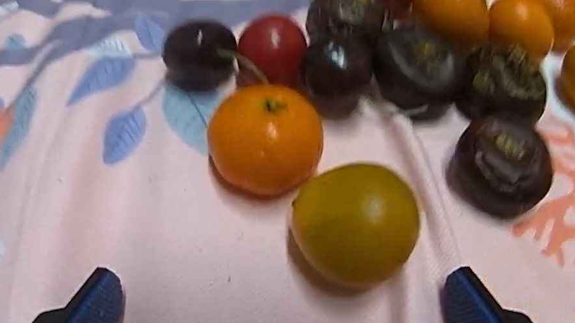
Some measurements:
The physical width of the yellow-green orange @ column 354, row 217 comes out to 34 mm.
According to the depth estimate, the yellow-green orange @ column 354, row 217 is 99 mm from the camera.
